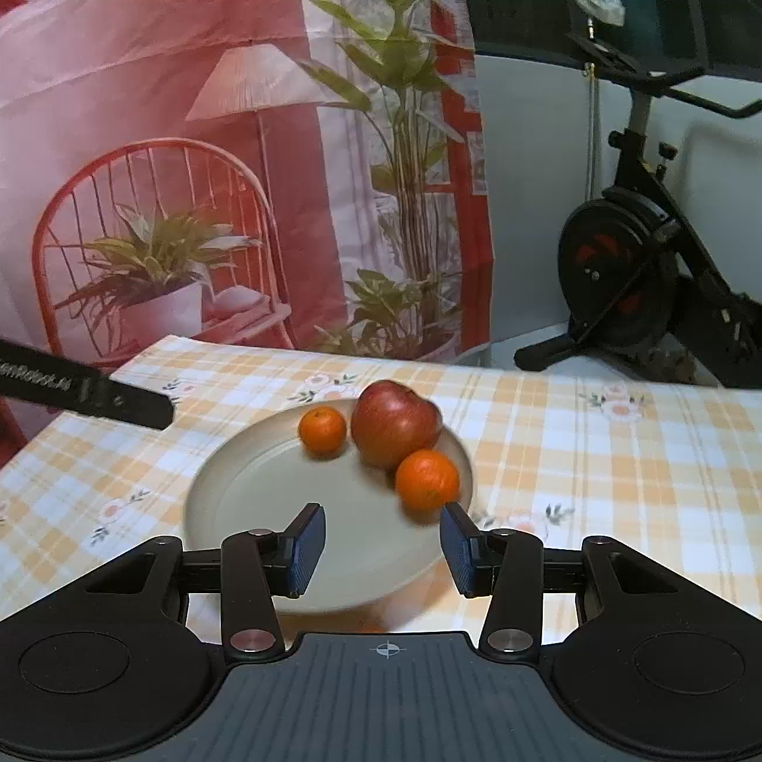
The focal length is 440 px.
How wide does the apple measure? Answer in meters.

0.058

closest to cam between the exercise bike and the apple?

apple

